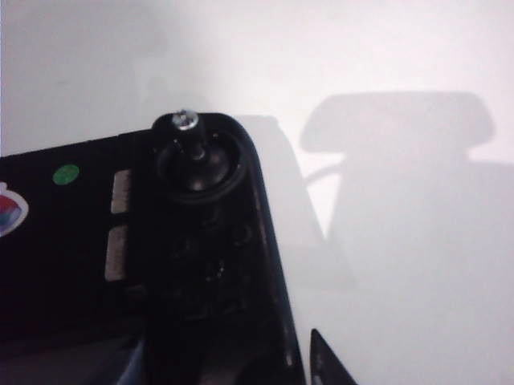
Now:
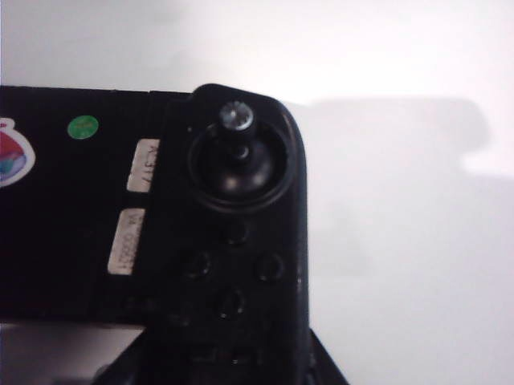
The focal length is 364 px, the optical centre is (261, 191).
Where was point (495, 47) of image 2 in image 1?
[456, 38]
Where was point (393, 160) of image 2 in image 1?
[367, 153]
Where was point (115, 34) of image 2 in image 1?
[110, 71]
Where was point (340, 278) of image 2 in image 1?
[326, 263]
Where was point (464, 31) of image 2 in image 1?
[426, 27]
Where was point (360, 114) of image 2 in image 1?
[334, 115]
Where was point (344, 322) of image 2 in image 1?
[332, 300]
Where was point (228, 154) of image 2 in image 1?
moved
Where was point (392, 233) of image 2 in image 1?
[370, 217]
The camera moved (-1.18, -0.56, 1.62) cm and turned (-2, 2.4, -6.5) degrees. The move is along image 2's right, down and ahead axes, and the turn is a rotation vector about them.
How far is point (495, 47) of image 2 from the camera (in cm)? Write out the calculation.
In image 1: (456, 38)
Lens distortion: small
Corrected for the turn = (456, 38) rotated by (2, -2.4, 6.5) degrees = (456, 49)
Shift in x = 456 - 495 = -39 px
Pixels from centre = 456 - 261 = 195 px
Depth = (focal length * move right - pixels from centre * move ahead) / shift = (364 * (-1.18) - 195 * 1.62) / (-39) = (-429.52 - 315.9) / (-39) = -745.42 / (-39) = 19.1 cm
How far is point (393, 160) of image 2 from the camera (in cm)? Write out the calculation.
In image 1: (367, 153)
Lens distortion: small
Corrected for the turn = (367, 153) rotated by (2, -2.4, 6.5) degrees = (355, 152)
Shift in x = 355 - 393 = -38 px
Pixels from centre = 355 - 261 = 94 px
Depth = (focal length * move right - pixels from centre * move ahead) / shift = (364 * (-1.18) - 94 * 1.62) / (-38) = (-429.52 - 152.28) / (-38) = -581.8 / (-38) = 15.3 cm
